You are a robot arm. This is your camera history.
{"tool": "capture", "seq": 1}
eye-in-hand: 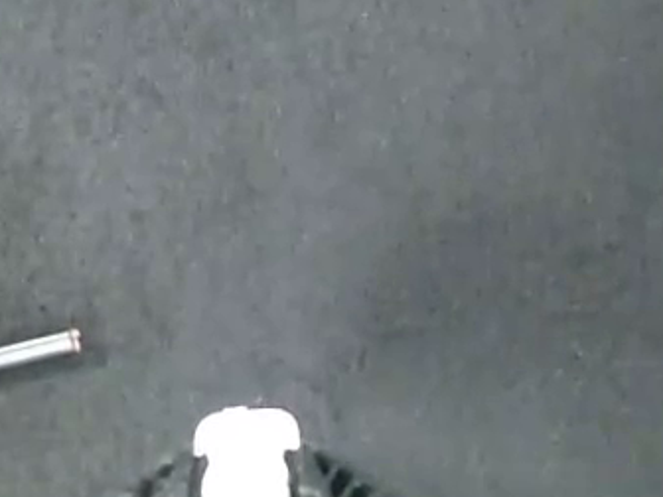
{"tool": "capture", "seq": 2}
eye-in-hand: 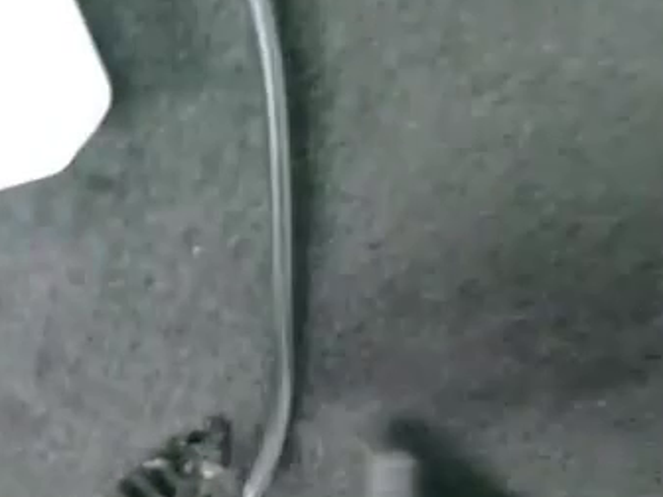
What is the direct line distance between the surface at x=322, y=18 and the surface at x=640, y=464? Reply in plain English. The surface at x=322, y=18 and the surface at x=640, y=464 sit about 0.082 meters from each other.
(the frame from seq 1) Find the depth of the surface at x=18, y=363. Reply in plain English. The depth of the surface at x=18, y=363 is 0.170 meters.
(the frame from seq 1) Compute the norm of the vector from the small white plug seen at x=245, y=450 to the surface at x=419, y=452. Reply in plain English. The distance from the small white plug seen at x=245, y=450 to the surface at x=419, y=452 is 0.064 meters.
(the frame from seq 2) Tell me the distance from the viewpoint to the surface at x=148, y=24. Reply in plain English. Looking through the camera, the surface at x=148, y=24 is about 0.106 meters away.
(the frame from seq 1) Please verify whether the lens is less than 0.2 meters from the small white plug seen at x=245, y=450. yes
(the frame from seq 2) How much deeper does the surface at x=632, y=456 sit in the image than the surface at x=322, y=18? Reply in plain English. Seen from the camera, the surface at x=632, y=456 lies further off than the surface at x=322, y=18 by about 0.030 meters.
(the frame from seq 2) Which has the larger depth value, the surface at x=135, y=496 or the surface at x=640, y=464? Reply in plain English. Ranking the surface at x=135, y=496 and the surface at x=640, y=464 by depth, the farther comes out as the surface at x=640, y=464.
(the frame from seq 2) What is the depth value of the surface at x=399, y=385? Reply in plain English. The z-distance from the camera to the surface at x=399, y=385 is 0.130 meters.
